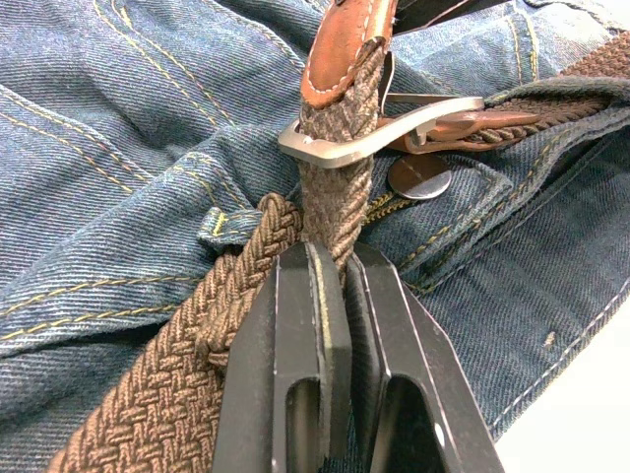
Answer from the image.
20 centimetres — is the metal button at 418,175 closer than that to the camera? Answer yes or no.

Yes.

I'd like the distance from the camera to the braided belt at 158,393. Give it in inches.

2.9 inches.

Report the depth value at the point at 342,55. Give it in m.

0.090 metres.

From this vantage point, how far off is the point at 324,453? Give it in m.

0.064 metres.

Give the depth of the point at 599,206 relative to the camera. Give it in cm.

12.2 centimetres.

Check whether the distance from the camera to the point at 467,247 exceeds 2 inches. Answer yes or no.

Yes.

